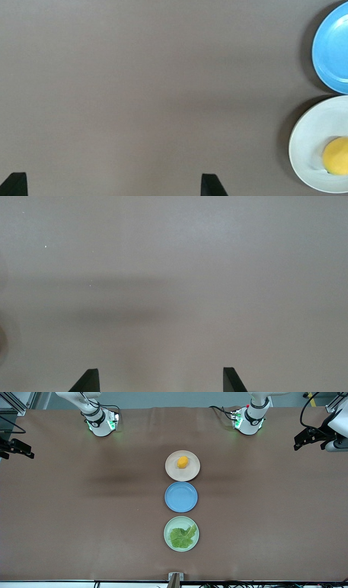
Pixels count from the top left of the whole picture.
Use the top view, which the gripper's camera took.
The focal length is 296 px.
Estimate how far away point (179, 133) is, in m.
0.67
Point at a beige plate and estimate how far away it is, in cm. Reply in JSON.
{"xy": [309, 136], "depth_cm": 64.1}
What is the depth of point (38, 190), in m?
0.71
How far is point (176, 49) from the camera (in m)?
0.62
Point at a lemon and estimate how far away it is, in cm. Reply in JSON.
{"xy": [343, 156], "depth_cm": 61.2}
